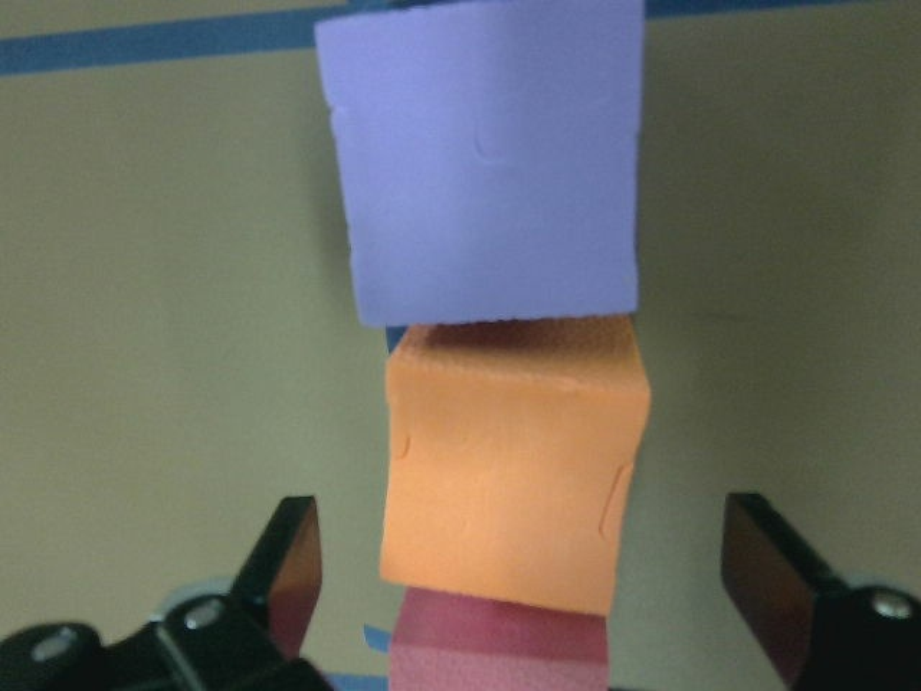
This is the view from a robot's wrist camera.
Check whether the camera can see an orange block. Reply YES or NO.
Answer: YES
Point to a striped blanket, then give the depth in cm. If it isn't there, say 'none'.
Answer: none
